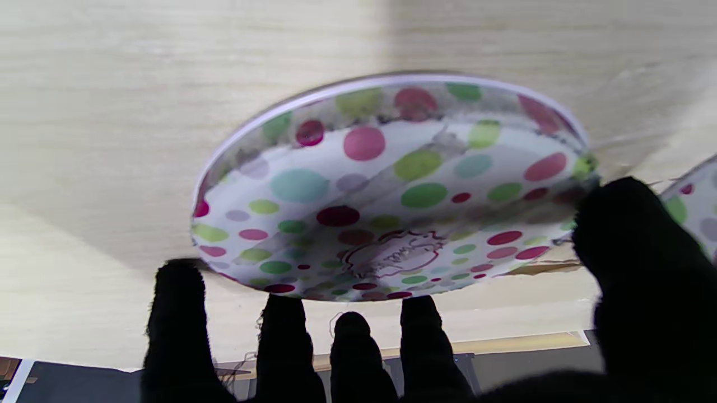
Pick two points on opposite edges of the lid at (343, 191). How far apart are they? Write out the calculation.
Real size: about 9.9 cm
Edge pixels: (192, 211), (596, 159)
Size in pixels = sqrt((596 - 192)^2 + (211 - 159)^2) = 407 px
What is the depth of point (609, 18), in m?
0.057
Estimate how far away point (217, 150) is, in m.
0.077
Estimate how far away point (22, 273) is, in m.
0.135
